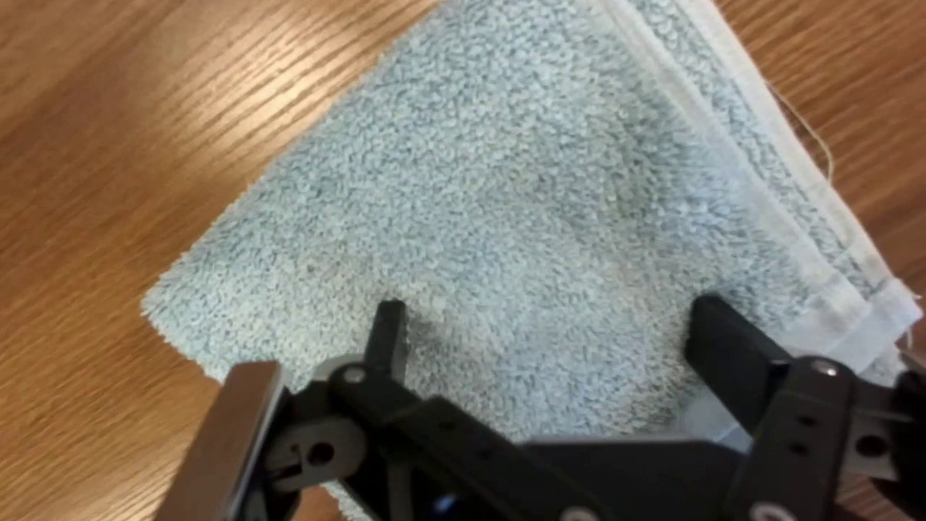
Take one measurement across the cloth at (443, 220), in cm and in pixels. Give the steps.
Real size ≈ 19.9 cm
Endpoints: (217, 220), (855, 220)
Apparent size = 855 - 217 = 638 px
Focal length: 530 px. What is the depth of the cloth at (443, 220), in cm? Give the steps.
Depth = focal length * real size / apparent size = 530 * 19.9 / 638 = 16.5 cm
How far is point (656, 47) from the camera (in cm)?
15.3
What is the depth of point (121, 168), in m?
0.18
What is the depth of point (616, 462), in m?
0.09
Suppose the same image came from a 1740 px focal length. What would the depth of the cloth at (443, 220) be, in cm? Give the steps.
Depth = focal length * real size / apparent size = 1740 * 19.9 / 638 = 54.3 cm
